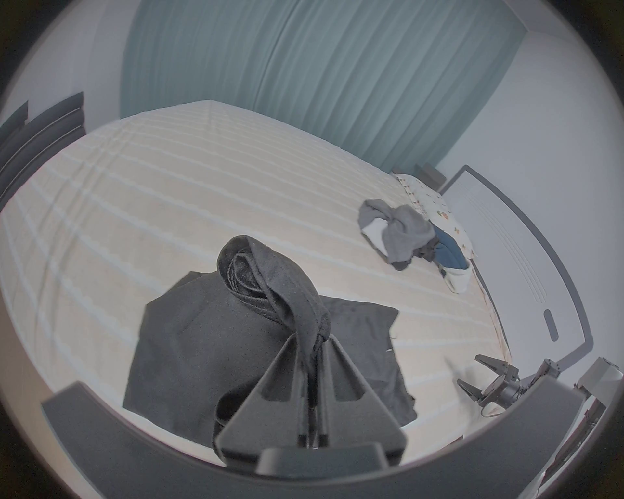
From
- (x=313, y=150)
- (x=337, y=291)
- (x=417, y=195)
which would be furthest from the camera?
(x=417, y=195)

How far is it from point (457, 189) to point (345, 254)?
1323 mm

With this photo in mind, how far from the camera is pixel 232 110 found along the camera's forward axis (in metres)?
0.778

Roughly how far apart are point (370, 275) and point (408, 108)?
146.7 cm

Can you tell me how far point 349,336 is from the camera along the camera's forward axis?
228 millimetres

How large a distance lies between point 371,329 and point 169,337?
0.283 meters

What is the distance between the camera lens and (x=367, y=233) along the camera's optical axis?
1.399ft

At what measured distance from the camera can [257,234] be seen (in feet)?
1.002

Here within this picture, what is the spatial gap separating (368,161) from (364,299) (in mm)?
1431

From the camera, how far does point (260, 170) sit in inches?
17.59

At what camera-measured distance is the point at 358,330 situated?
24.8 centimetres

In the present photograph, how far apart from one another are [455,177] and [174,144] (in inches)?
69.19

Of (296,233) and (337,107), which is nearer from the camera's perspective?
(296,233)

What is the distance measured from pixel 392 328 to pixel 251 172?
50.9cm

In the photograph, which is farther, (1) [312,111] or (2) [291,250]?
(1) [312,111]

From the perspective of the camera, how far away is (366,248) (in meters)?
0.418

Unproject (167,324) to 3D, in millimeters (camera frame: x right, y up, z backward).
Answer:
(-157, -82, -141)

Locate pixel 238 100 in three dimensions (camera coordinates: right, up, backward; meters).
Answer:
(-0.567, 1.172, -0.989)

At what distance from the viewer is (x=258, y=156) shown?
496 millimetres

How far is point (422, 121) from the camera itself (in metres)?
1.026

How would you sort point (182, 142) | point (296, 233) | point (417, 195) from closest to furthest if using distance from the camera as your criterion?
1. point (296, 233)
2. point (182, 142)
3. point (417, 195)

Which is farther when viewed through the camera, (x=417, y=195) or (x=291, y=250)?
(x=417, y=195)

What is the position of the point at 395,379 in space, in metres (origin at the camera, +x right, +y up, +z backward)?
(0.129, -0.198, -0.200)
